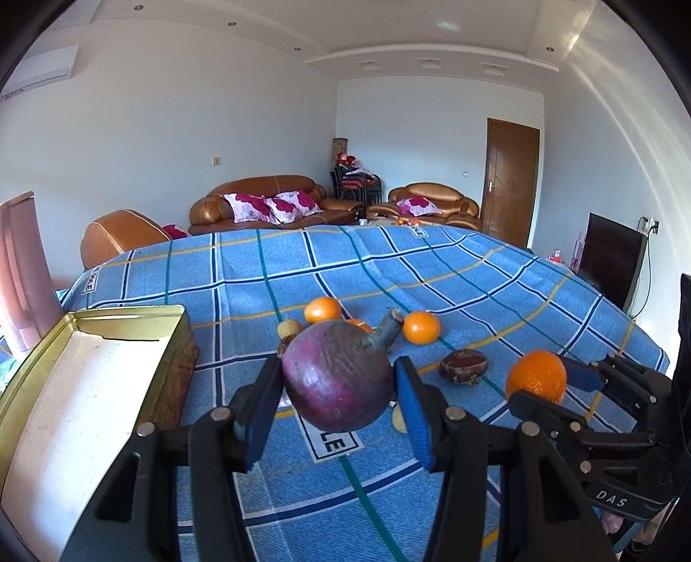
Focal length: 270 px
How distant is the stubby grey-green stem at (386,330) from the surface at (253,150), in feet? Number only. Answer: 11
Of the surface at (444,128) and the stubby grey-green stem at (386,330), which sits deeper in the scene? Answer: surface at (444,128)
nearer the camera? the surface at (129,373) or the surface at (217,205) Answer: surface at (129,373)
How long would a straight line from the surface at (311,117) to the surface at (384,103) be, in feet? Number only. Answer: 4
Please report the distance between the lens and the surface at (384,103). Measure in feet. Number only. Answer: 12
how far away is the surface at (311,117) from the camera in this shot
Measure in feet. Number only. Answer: 11
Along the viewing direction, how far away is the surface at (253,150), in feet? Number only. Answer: 9
